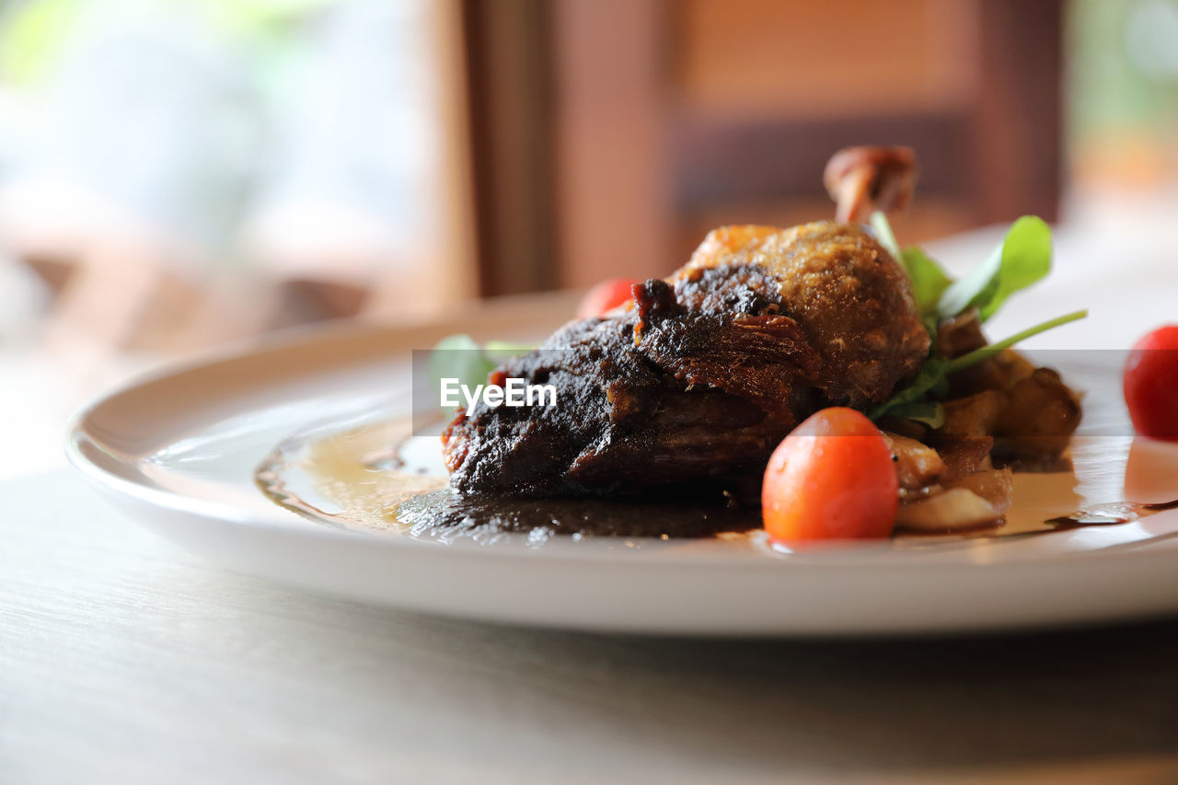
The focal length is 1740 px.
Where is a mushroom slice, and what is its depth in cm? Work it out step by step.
Position in the image: (947, 513)
Edges: (895, 517), (1000, 512)
Size in pixels = sqrt((1000 - 895)^2 + (517 - 512)^2) = 105 px
Physical size ≈ 2.0 cm
Depth = focal length * physical size / size in pixels = 1740 * 2.0 / 105 = 33.1 cm
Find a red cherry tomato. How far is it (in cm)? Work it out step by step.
Position in the image: (831, 481)
Edges: (765, 525), (886, 444)
Size in pixels = sqrt((886 - 765)^2 + (525 - 444)^2) = 146 px
Physical size ≈ 2.7 cm
Depth = focal length * physical size / size in pixels = 1740 * 2.7 / 146 = 32.2 cm
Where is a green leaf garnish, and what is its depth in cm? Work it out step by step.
Position in the image: (963, 297)
Edges: (878, 418), (1033, 217)
Size in pixels = sqrt((1033 - 878)^2 + (418 - 217)^2) = 254 px
Physical size ≈ 6.1 cm
Depth = focal length * physical size / size in pixels = 1740 * 6.1 / 254 = 41.8 cm
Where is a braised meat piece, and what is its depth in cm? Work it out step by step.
Position in the image: (701, 370)
Edges: (450, 479), (906, 282)
Size in pixels = sqrt((906 - 450)^2 + (479 - 282)^2) = 497 px
Physical size ≈ 10.3 cm
Depth = focal length * physical size / size in pixels = 1740 * 10.3 / 497 = 36.1 cm
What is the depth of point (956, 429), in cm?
38.1
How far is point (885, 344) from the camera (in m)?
0.37
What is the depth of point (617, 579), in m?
0.27
